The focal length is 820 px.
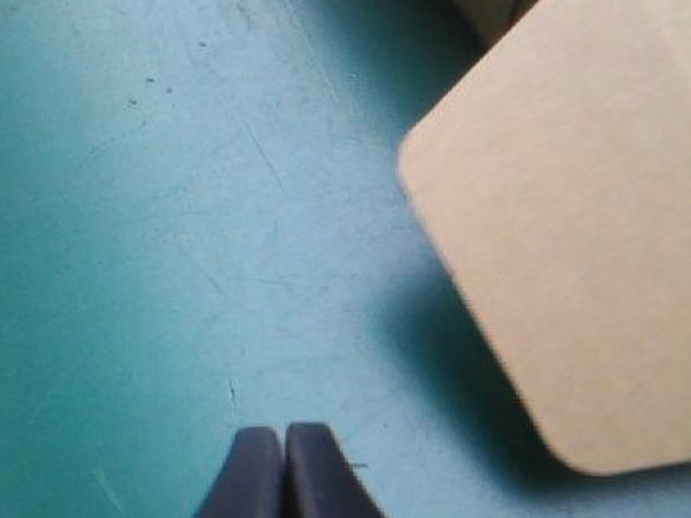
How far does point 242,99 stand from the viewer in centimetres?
34.8

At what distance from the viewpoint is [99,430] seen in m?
0.283

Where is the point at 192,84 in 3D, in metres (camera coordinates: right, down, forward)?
(-0.066, -0.075, 0.350)

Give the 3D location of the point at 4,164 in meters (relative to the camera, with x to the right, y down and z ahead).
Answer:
(-0.139, -0.039, 0.327)

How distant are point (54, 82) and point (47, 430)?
0.152 m

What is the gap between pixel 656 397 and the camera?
223mm

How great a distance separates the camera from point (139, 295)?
30.6cm

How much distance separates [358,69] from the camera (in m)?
0.359

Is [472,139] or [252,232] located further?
[252,232]

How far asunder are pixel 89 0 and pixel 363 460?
0.237 m

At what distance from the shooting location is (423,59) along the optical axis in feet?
1.191

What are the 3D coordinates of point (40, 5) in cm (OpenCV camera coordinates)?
(-13.7, -11.4, 36.4)

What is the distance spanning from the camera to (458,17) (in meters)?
0.374

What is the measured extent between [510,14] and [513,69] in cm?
11.8

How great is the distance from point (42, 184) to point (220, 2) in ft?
0.384

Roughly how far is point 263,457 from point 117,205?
238mm

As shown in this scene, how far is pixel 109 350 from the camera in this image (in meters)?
0.296

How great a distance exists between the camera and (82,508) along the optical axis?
272 mm

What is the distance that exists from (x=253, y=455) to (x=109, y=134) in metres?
0.260

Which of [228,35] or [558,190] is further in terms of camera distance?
[228,35]

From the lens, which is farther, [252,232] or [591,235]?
[252,232]
